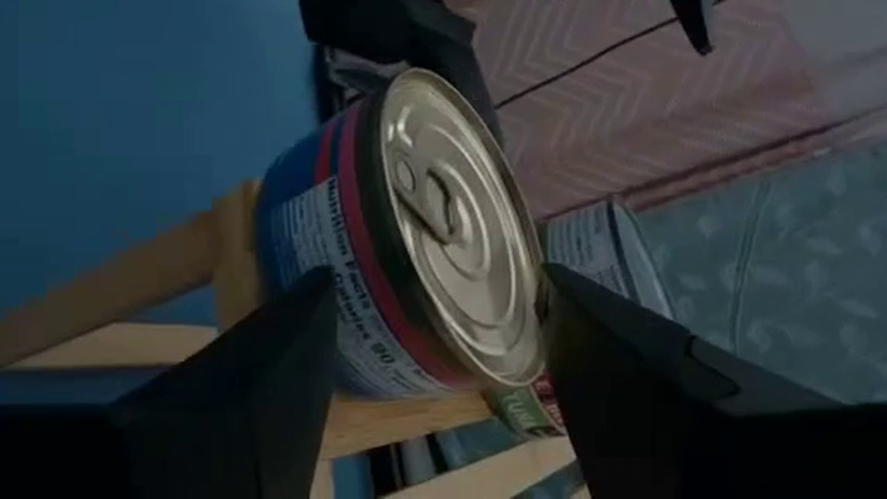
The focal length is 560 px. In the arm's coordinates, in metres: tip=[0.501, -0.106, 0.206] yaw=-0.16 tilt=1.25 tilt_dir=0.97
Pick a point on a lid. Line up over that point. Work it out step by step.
Lid: at (458, 207)
Where the gripper would land: (374, 311)
Error right in the picture ≈ 0.023 m
Error up in the picture ≈ 0.035 m
Picture right, in the arm's axes = (cos(yaw), sin(yaw)) = (cos(-0.16), sin(-0.16)) = (0.987, -0.159)
Picture up, in the arm's axes = (-sin(yaw), cos(yaw)) = (0.159, 0.987)
Move = error right · picture right + error up · picture up = 0.023 · (0.987, -0.159) + 0.035 · (0.159, 0.987) = (0.028, 0.031) m
Goal = tip + move = (0.501, -0.106) + (0.028, 0.031) = (0.529, -0.075) m
Distance to move = √(0.028² + 0.031²) = 0.042 m
Already lined up (within 0.02 m)? 0.042 ≥ 0.02, so no
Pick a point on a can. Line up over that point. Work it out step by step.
Can: at (389, 200)
Where the gripper would land: (374, 311)
Error right in the picture ≈ -0.006 m, ignoring height (the point only appears right of the landing spot because of the viewpoint)
Error up in the picture ≈ 0.020 m
Picture right, in the arm's axes = (cos(yaw), sin(yaw)) = (cos(-0.16), sin(-0.16)) = (0.987, -0.159)
Picture up, in the arm's axes = (-sin(yaw), cos(yaw)) = (0.159, 0.987)
Move = error right · picture right + error up · picture up = -0.006 · (0.987, -0.159) + 0.020 · (0.159, 0.987) = (-0.003, 0.021) m
Goal = tip + move = (0.501, -0.106) + (-0.003, 0.021) = (0.498, -0.085) m
Distance to move = √((-0.003)² + 0.021²) = 0.021 m
Already lined up (within 0.02 m)? 0.021 ≥ 0.02, so no
